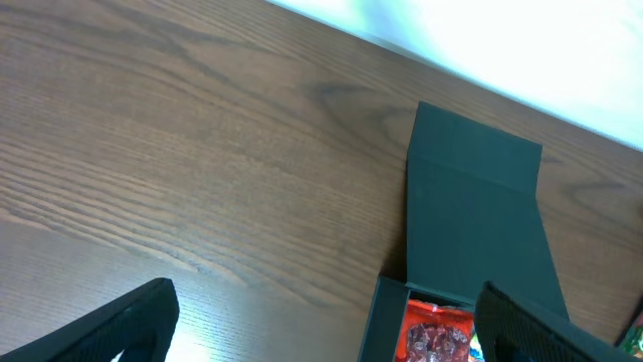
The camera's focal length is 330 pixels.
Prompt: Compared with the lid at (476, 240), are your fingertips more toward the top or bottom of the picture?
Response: bottom

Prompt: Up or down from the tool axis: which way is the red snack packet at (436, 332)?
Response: down

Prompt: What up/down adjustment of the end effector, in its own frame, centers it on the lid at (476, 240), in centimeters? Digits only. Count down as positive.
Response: 16.1

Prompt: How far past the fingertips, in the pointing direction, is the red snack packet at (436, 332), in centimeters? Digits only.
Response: 18.5

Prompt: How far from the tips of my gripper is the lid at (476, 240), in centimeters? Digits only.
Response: 34.6

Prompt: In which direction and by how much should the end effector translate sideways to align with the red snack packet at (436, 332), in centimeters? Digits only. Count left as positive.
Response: -12.7

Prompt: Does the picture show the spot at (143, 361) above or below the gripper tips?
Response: below

